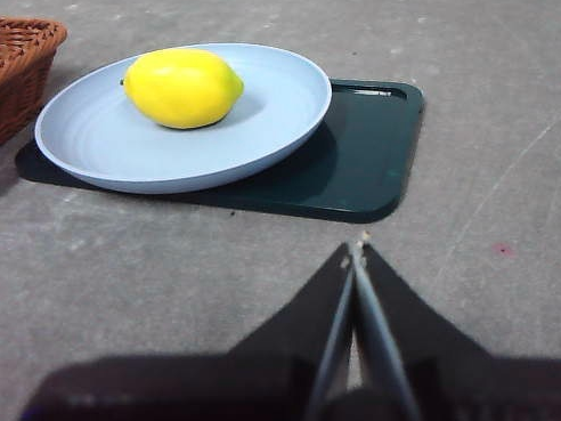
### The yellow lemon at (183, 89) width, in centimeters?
6 centimeters

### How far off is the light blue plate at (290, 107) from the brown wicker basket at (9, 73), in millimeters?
187 millimeters

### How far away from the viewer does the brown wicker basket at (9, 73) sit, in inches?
14 inches

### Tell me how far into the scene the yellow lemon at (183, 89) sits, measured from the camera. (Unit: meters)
0.34 meters

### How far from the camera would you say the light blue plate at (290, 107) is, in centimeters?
39 centimeters

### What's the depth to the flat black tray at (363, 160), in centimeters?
34 centimeters

